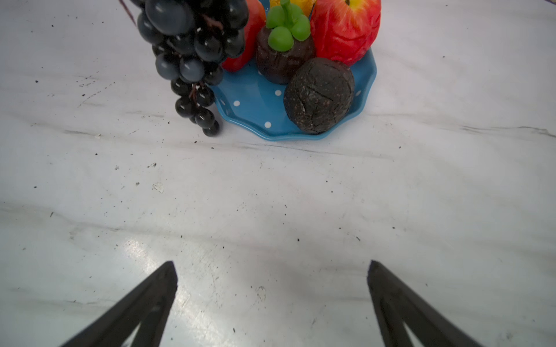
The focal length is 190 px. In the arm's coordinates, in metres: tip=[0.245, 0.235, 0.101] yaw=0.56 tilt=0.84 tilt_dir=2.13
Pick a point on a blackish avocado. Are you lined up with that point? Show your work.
Blackish avocado: at (318, 95)
Going straight down, the gripper lands at: (272, 263)
Error right in the image ≈ 0.035 m
Error up in the image ≈ 0.121 m
Image right, in the arm's axes = (cos(yaw), sin(yaw)) = (cos(0.56), sin(0.56)) = (0.847, 0.531)
Image up, in the arm's axes = (-sin(yaw), cos(yaw)) = (-0.531, 0.847)
Move = error right × image right + error up × image up = 0.035 × (0.847, 0.531) + 0.121 × (-0.531, 0.847) = (-0.035, 0.121) m
Goal = tip + move = (0.245, 0.235) + (-0.035, 0.121) = (0.210, 0.356) m
Length of the move = √((-0.035)² + 0.121²) = 0.126 m
Lined up (within 0.02 m)? 0.126 ≥ 0.02, so no
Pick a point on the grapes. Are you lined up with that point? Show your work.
Grapes: at (192, 45)
Going straight down, the gripper lands at: (272, 263)
Error right in the image ≈ -0.056 m
Error up in the image ≈ 0.132 m
Image right, in the arm's axes = (cos(yaw), sin(yaw)) = (cos(0.56), sin(0.56)) = (0.847, 0.531)
Image up, in the arm's axes = (-sin(yaw), cos(yaw)) = (-0.531, 0.847)
Move = error right × image right + error up × image up = -0.056 × (0.847, 0.531) + 0.132 × (-0.531, 0.847) = (-0.118, 0.082) m
Goal = tip + move = (0.245, 0.235) + (-0.118, 0.082) = (0.127, 0.317) m
Length of the move = √((-0.118)² + 0.082²) = 0.144 m
Lined up (within 0.02 m)? 0.144 ≥ 0.02, so no
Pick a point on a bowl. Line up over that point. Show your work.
Bowl: at (255, 102)
Going straight down, the gripper lands at: (272, 263)
Error right in the image ≈ -0.022 m
Error up in the image ≈ 0.154 m
Image right, in the arm's axes = (cos(yaw), sin(yaw)) = (cos(0.56), sin(0.56)) = (0.847, 0.531)
Image up, in the arm's axes = (-sin(yaw), cos(yaw)) = (-0.531, 0.847)
Move = error right × image right + error up × image up = -0.022 × (0.847, 0.531) + 0.154 × (-0.531, 0.847) = (-0.100, 0.119) m
Goal = tip + move = (0.245, 0.235) + (-0.100, 0.119) = (0.145, 0.354) m
Length of the move = √((-0.100)² + 0.119²) = 0.155 m
Lined up before moving (within 0.02 m)? 0.155 ≥ 0.02, so no
